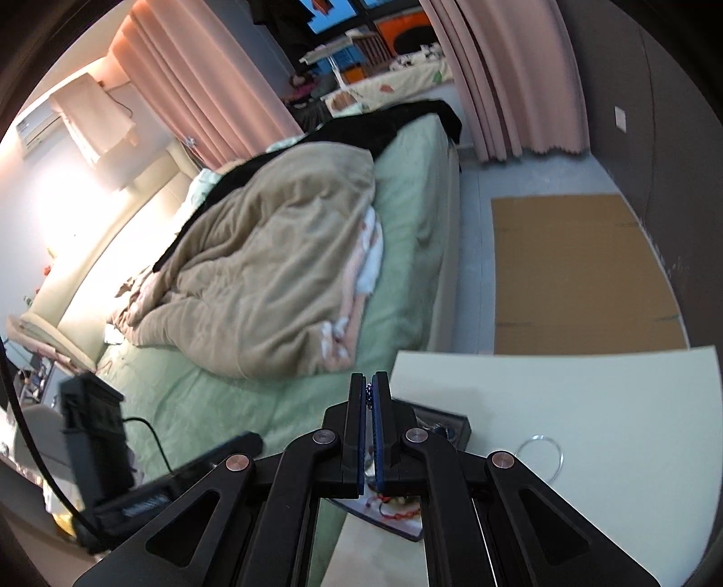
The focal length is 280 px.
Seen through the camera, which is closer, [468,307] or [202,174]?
[468,307]

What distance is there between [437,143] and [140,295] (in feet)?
4.249

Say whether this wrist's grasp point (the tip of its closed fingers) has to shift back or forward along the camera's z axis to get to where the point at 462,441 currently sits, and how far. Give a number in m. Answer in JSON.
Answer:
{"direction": "forward", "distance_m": 0.078}

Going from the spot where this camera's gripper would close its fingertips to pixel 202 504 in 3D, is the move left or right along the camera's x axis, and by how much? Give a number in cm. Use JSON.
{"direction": "left", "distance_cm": 4.3}

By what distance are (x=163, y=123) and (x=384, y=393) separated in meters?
2.697

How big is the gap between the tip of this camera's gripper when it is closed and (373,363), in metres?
0.235

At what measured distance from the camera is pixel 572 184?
93.9 centimetres

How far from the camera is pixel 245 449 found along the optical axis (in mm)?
152

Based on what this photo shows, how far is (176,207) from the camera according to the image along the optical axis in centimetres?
170.2

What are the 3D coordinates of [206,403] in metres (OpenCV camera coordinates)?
(-0.299, 0.176, 0.442)

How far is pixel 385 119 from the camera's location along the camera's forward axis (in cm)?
88.7

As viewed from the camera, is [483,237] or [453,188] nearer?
[453,188]

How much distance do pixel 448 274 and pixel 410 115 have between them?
710 mm

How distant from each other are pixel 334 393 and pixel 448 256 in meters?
0.506

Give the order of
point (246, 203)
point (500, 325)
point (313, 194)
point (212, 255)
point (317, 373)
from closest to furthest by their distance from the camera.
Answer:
point (317, 373)
point (313, 194)
point (246, 203)
point (212, 255)
point (500, 325)

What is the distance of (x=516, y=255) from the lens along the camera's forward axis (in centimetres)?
88.4

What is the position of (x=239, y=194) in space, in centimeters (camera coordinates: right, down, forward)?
(-33.7, -31.1, 64.5)

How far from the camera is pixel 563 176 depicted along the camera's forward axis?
0.992 metres

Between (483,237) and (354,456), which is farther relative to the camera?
(483,237)

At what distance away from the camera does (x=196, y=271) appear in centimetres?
65.8

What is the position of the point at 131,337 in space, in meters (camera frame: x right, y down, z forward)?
(-1.030, 0.116, 0.902)

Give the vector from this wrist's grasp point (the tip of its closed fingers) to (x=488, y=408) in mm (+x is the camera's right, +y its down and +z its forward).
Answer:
(125, 64, 124)

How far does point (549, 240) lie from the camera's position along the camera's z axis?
848 millimetres

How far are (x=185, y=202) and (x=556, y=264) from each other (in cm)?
165.3

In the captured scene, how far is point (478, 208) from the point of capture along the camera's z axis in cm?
112.4

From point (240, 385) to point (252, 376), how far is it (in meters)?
0.084

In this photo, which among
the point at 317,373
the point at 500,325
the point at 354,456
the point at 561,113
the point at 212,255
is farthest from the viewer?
the point at 561,113
